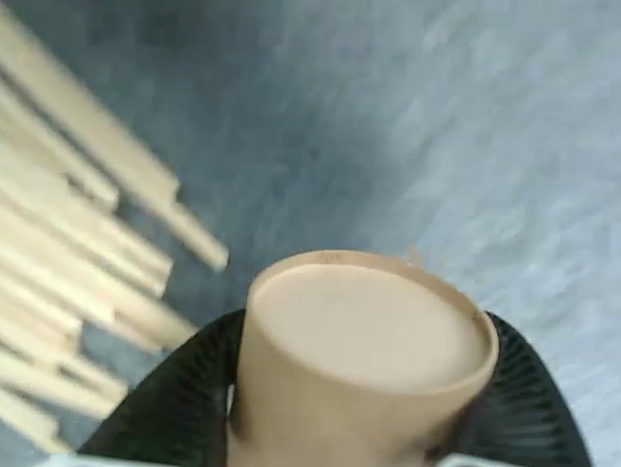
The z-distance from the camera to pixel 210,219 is 156 millimetres.
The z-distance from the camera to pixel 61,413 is 188 millimetres.
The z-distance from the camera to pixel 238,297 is 167 millimetres.
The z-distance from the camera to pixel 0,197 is 149 millimetres.
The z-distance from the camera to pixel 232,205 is 154 millimetres.
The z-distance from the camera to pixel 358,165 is 148 millimetres.
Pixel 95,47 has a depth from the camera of 138 millimetres.
